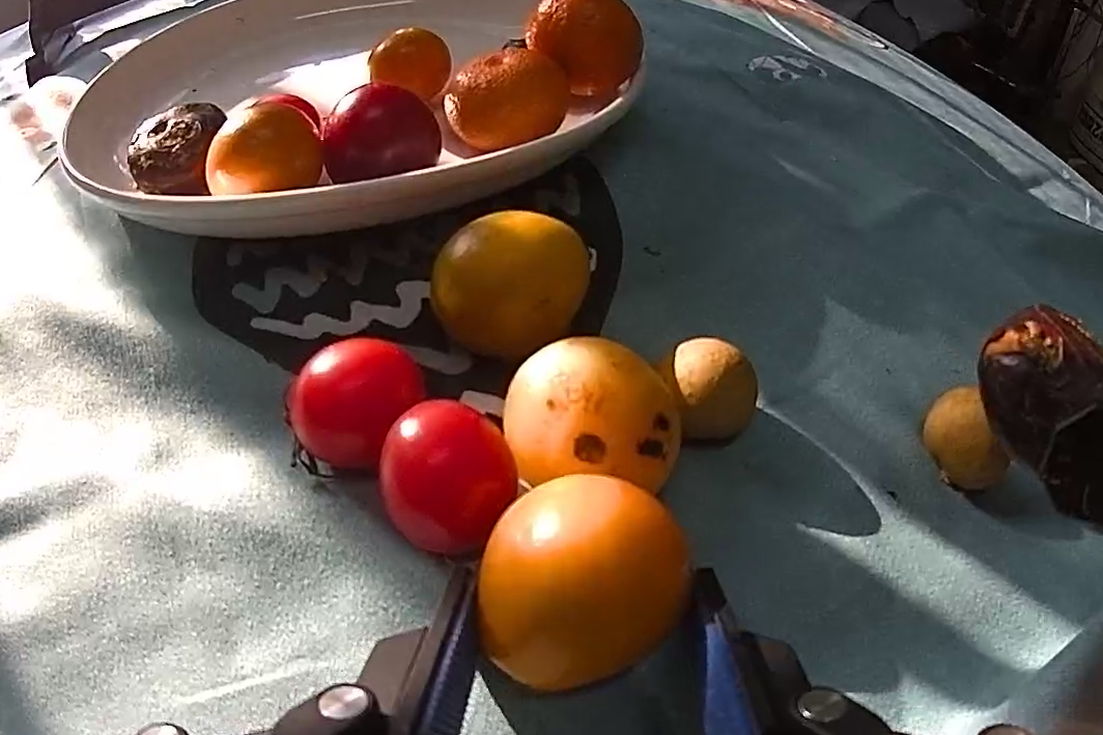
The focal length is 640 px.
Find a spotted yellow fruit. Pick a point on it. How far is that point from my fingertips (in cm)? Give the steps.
Where the fingertips would meet: at (579, 587), depth: about 13.1 cm
Spotted yellow fruit: at (592, 415), depth: about 12.6 cm
Forward = object depth - fingertip depth = 12.6 - 13.1 = -0.5 cm
Right of the fingertips: about 0.3 cm
Down from the fingertips: about -3.6 cm
Total distance = sqrt(forward^2 + right^2 + down^2) = sqrt((-0.5)^2 + 0.3^2 + (-3.6)^2) = 3.6 cm
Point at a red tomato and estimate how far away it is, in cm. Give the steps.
Pixel: (449, 475)
Opposite edges: (405, 539), (483, 414)
Size in pixels = sqrt((483 - 405)^2 + (539 - 414)^2) = 147 px
Real size: about 3.0 cm
Depth = focal length * real size / size in pixels = 640 * 3.0 / 147 = 13.1 cm
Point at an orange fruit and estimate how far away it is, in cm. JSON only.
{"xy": [584, 581], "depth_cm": 10.1}
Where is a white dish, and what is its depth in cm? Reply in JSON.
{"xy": [188, 65], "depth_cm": 24.8}
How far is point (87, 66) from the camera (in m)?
0.265
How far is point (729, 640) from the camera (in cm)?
9.7
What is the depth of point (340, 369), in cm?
13.1
